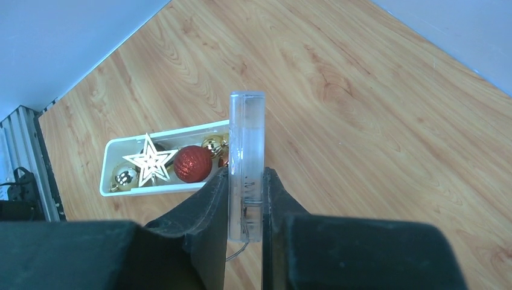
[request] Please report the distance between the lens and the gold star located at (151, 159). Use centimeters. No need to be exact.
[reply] It's about 43cm away.
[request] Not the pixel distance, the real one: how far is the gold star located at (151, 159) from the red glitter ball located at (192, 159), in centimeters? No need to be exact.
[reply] Roughly 10cm.
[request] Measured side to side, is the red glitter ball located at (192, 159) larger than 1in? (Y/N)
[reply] Y
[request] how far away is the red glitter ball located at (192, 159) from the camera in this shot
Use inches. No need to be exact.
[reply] The red glitter ball located at (192, 159) sits about 15in away.
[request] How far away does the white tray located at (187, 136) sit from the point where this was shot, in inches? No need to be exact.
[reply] The white tray located at (187, 136) sits about 17in away.
